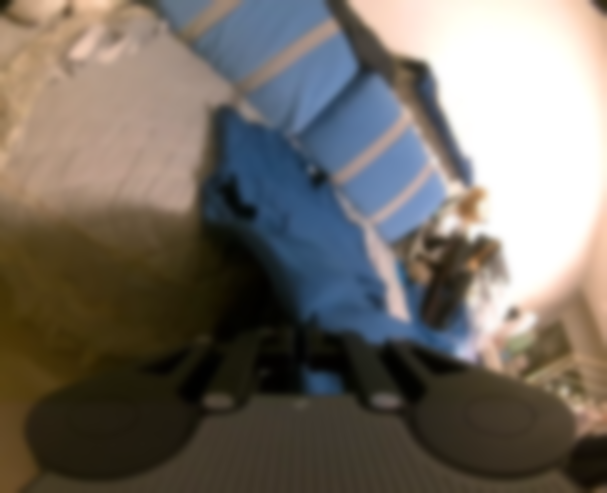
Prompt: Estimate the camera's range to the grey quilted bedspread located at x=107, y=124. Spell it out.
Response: twenty-three centimetres

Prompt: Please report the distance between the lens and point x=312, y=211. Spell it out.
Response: fifty-one centimetres

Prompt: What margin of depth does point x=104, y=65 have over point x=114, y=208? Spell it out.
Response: three centimetres

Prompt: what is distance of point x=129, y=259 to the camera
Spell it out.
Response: twenty-one centimetres

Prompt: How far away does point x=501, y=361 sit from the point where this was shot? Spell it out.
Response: three hundred forty-four centimetres

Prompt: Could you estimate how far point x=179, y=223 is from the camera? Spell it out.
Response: twenty-seven centimetres

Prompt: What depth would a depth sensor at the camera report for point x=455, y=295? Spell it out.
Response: ninety-four centimetres

